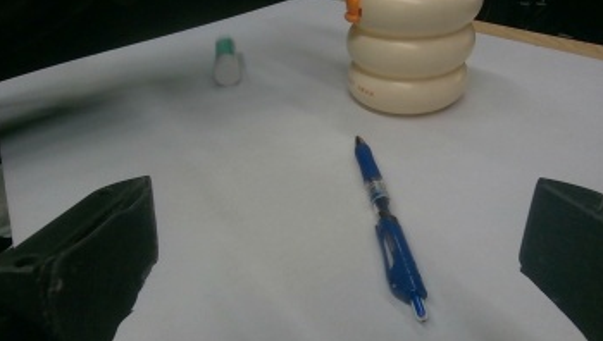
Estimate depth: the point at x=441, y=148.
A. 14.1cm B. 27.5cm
B
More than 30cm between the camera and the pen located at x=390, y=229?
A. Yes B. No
B
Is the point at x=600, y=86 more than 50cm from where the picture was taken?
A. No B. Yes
A
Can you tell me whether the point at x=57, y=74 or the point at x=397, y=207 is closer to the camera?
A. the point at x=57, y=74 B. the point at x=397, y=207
B
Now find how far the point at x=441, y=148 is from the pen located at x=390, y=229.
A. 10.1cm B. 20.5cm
A
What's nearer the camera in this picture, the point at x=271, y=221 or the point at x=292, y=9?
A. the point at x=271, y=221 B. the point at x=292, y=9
A
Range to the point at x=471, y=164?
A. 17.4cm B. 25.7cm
B
